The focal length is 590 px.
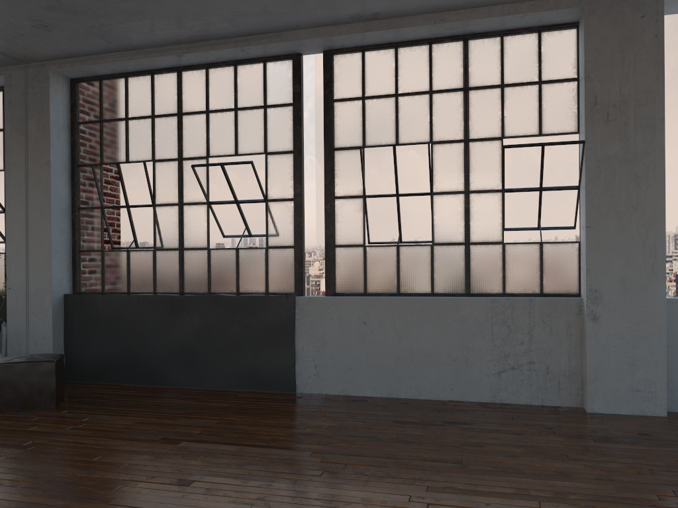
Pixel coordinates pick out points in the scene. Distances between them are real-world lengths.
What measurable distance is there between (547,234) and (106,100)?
21834 mm

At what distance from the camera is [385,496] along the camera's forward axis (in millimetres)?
2948

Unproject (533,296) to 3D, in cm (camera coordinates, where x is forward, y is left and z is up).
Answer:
(496, -164, -22)

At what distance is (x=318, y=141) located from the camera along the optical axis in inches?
1330

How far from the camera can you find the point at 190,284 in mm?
5860

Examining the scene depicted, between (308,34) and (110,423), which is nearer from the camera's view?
(110,423)

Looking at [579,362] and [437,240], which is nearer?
[579,362]

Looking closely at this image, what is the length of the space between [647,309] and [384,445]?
232cm

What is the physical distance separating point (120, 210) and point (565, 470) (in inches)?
190

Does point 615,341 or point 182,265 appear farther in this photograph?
point 182,265

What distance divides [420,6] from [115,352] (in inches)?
170

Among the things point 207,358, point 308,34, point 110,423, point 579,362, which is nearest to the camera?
point 110,423

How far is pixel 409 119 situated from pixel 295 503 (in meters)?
3.56

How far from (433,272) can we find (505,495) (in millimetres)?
2523

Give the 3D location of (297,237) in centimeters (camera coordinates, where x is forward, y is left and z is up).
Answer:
(552, 39, 31)

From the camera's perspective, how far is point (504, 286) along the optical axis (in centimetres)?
504

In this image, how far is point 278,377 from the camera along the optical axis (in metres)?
5.43

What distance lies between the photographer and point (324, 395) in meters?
5.30

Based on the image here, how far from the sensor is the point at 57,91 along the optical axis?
6.01 meters

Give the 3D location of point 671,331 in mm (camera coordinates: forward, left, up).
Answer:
(4583, -2598, -475)

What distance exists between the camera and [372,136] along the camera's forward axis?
5354 mm

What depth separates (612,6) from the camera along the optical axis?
4.51 metres

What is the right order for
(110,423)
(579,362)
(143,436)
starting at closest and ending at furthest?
(143,436), (110,423), (579,362)
